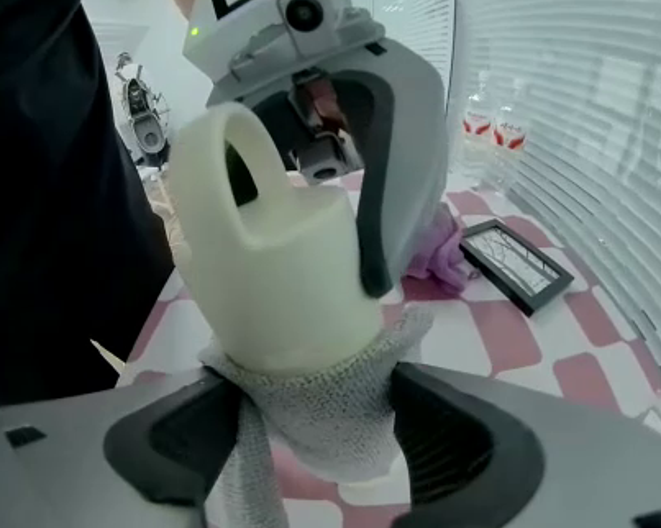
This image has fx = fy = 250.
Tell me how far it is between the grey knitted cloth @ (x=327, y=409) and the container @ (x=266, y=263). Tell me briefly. Roughly 6.5 cm.
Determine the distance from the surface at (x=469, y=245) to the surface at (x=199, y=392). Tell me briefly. 34.6 cm or so.
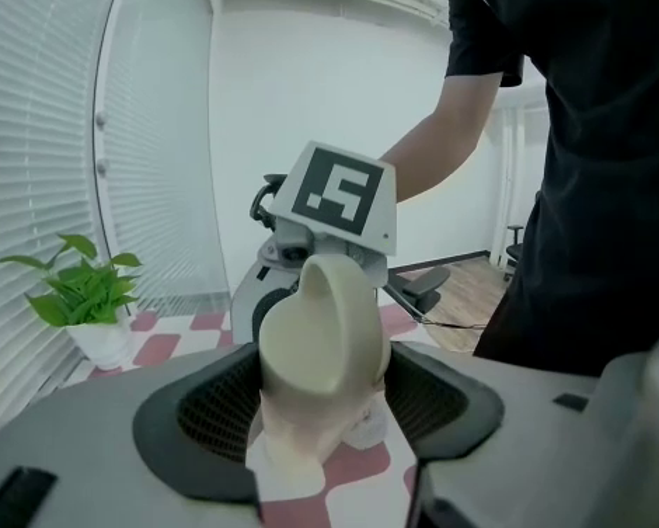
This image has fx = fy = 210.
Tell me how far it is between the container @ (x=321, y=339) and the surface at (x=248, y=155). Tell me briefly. Roughly 158.8 cm.
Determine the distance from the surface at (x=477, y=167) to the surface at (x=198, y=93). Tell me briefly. 272.0 cm or so.
